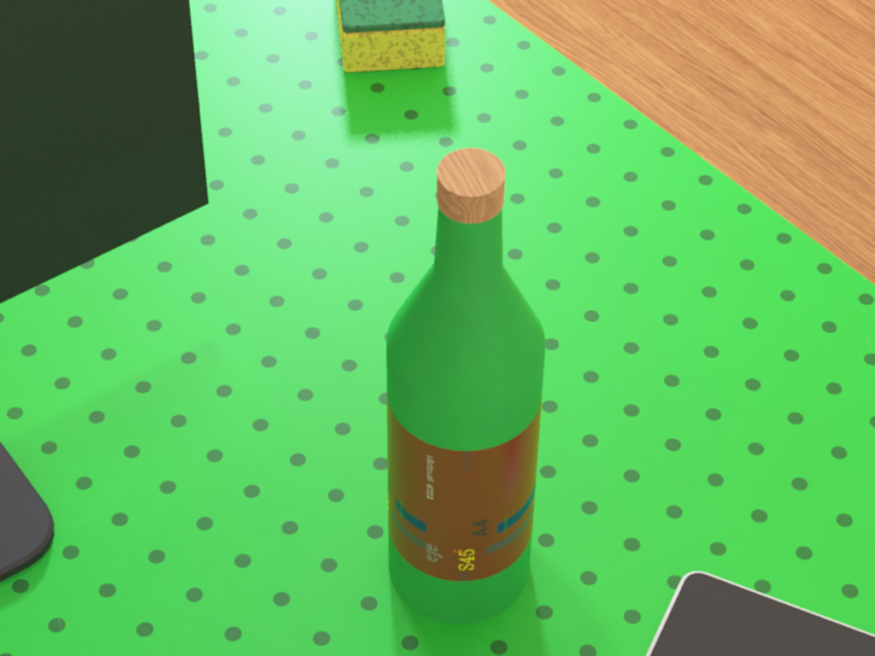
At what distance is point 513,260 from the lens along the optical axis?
1367 millimetres

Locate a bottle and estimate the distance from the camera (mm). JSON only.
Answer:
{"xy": [463, 411], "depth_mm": 1061}

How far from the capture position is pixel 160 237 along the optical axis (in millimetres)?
1377

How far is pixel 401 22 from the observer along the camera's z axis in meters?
1.445

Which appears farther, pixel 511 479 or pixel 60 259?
pixel 60 259

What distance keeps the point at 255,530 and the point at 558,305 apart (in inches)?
9.34

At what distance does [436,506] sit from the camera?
3.682 feet

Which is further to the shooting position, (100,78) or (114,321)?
(114,321)

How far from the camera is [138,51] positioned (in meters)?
1.132

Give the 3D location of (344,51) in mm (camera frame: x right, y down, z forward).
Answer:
(-60, -177, 1458)

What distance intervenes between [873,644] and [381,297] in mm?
358

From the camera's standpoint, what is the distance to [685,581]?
3.962 ft

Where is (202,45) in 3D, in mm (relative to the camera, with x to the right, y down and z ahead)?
(-154, -185, 1488)

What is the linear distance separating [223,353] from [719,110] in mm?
1194

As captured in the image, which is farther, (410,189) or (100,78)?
(410,189)

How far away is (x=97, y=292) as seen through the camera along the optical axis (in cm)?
134.7

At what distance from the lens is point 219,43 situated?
1490 mm

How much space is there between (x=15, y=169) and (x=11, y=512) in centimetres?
20.4
